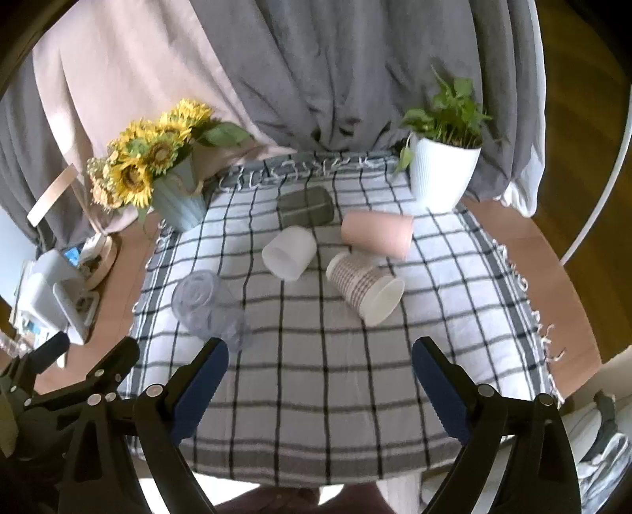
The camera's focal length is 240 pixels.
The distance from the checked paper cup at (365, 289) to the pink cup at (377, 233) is 10 centimetres.
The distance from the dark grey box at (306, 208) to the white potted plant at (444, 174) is 25 centimetres.
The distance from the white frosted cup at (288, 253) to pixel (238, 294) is 11 centimetres.
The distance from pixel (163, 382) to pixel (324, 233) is 37 centimetres.
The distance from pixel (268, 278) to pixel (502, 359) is 38 centimetres.
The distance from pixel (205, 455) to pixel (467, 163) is 60 centimetres.
